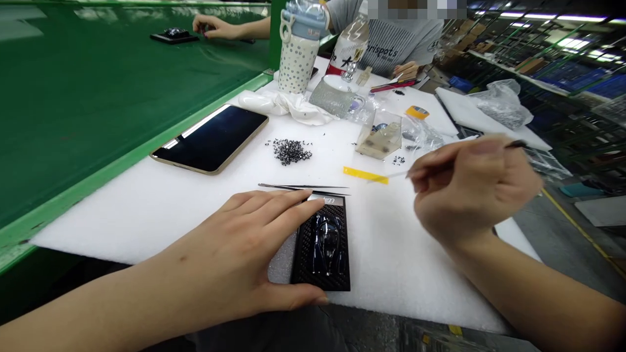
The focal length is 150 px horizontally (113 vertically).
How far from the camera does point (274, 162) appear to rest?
0.220 m

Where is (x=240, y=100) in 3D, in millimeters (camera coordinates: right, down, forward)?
(-131, -180, 269)

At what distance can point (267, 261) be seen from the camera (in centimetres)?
11.4

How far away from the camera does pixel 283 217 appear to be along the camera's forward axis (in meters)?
0.129

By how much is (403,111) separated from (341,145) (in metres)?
0.341

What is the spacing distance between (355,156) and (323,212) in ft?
0.529

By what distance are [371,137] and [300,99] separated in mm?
181

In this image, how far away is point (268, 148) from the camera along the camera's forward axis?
234mm

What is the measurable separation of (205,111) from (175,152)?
1113mm

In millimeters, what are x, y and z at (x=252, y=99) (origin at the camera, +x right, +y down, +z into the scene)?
(-111, -186, 275)

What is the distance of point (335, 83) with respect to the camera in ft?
0.978

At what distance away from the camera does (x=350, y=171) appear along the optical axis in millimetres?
254

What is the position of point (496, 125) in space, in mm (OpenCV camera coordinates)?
(752, -277, 655)

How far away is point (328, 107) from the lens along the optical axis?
33.4 centimetres

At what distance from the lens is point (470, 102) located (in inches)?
28.38

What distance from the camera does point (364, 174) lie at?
0.849ft

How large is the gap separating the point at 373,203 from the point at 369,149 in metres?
0.130
